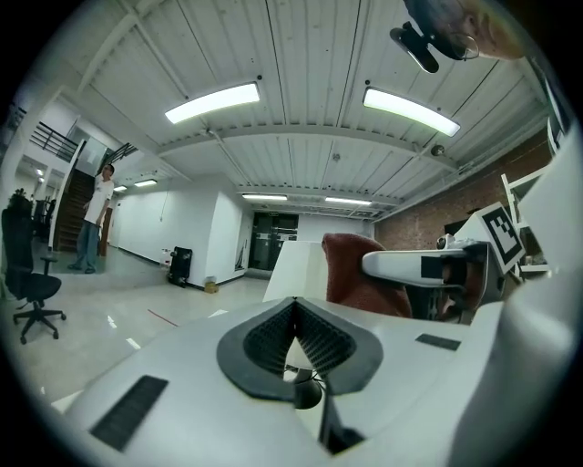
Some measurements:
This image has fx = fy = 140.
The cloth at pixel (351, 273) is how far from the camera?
13.5 centimeters.
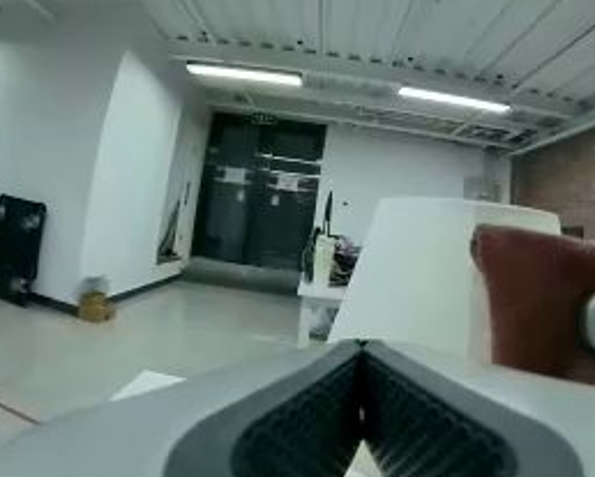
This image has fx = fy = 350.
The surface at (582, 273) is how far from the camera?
10.7 centimeters.
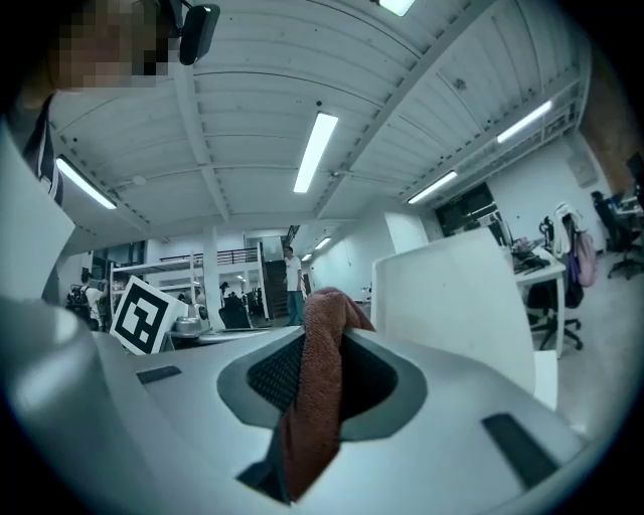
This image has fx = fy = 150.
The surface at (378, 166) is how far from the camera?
237.1 centimeters.
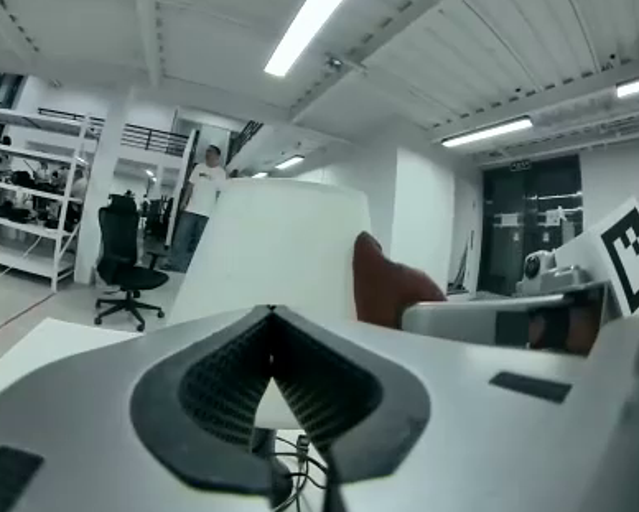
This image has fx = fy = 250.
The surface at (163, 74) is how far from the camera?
220.3 centimeters.
